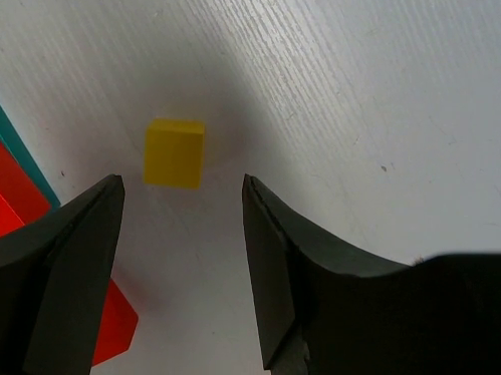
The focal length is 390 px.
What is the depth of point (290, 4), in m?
0.174
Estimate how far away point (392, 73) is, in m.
0.178
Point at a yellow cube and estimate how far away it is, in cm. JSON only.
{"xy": [173, 140], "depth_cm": 16.7}
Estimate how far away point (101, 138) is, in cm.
19.2
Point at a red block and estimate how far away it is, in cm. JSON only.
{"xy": [21, 203], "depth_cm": 17.1}
